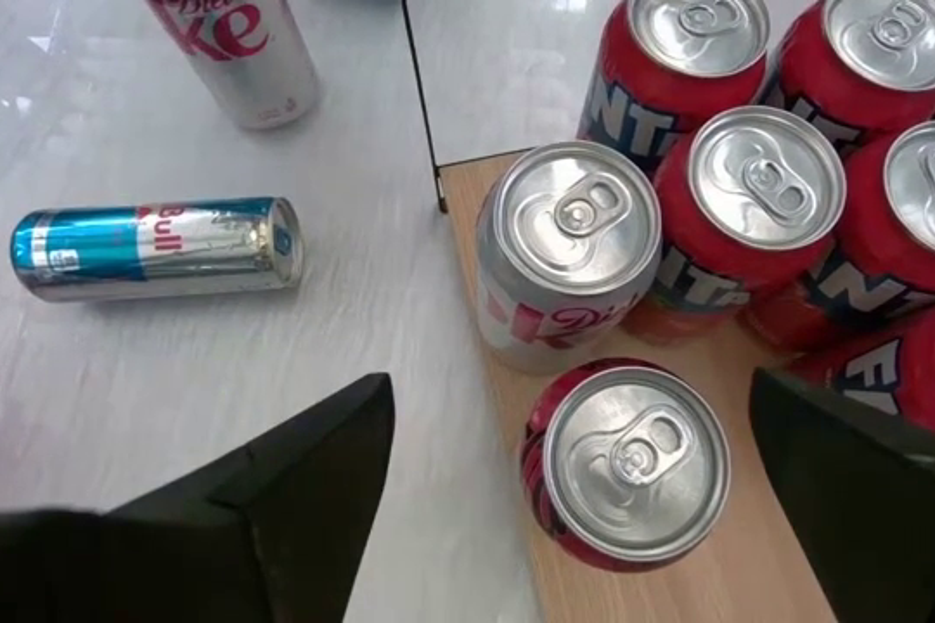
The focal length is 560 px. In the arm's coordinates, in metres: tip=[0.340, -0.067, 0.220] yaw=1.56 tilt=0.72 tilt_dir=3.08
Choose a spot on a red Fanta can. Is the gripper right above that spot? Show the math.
Red Fanta can: at (625, 461)
Going straight down, the gripper lands at: (541, 443)
Offset right in the image ~ 0.024 m
Offset up in the image ~ -0.005 m
Image right, in the arm's axes = (cos(yaw), sin(yaw)) = (cos(1.56), sin(1.56)) = (0.011, 1.000)
Image up, in the arm's axes = (-sin(yaw), cos(yaw)) = (-1.000, 0.011)
Move = offset right * image right + offset up * image up = 0.024 * (0.011, 1.000) + (-0.005) * (-1.000, 0.011) = (0.005, 0.024) m
Target = tip + move = (0.340, -0.067) + (0.005, 0.024) = (0.345, -0.043) m
Distance to move = sqrt(0.005**2 + 0.024**2) = 0.025 m
Lined up (within 0.02 m)? 0.025 >= 0.02, so no
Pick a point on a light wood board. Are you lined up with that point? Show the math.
Light wood board: at (745, 580)
Going straight down, the gripper lands at: (541, 443)
Offset right in the image ~ 0.109 m
Offset up in the image ~ -0.047 m
Image right, in the arm's axes = (cos(yaw), sin(yaw)) = (cos(1.56), sin(1.56)) = (0.011, 1.000)
Image up, in the arm's axes = (-sin(yaw), cos(yaw)) = (-1.000, 0.011)
Move = offset right * image right + offset up * image up = 0.109 * (0.011, 1.000) + (-0.047) * (-1.000, 0.011) = (0.048, 0.108) m
Target = tip + move = (0.340, -0.067) + (0.048, 0.108) = (0.388, 0.041) m
Distance to move = sqrt(0.048**2 + 0.108**2) = 0.118 m
Lined up (within 0.02 m)? 0.118 >= 0.02, so no
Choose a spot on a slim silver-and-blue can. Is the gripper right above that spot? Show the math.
Slim silver-and-blue can: at (187, 248)
Going straight down, the gripper lands at: (541, 443)
Offset right in the image ~ -0.176 m
Offset up in the image ~ 0.114 m
Image right, in the arm's axes = (cos(yaw), sin(yaw)) = (cos(1.56), sin(1.56)) = (0.011, 1.000)
Image up, in the arm's axes = (-sin(yaw), cos(yaw)) = (-1.000, 0.011)
Move = offset right * image right + offset up * image up = -0.176 * (0.011, 1.000) + 0.114 * (-1.000, 0.011) = (-0.116, -0.175) m
Target = tip + move = (0.340, -0.067) + (-0.116, -0.175) = (0.224, -0.242) m
Distance to move = sqrt((-0.116)**2 + (-0.175)**2) = 0.210 m
Lined up (within 0.02 m)? 0.210 >= 0.02, so no
